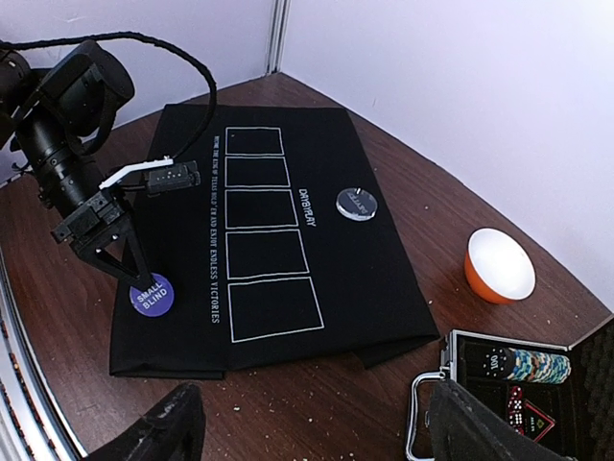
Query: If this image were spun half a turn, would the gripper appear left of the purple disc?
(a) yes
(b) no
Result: a
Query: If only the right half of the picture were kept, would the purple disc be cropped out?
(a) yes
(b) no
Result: a
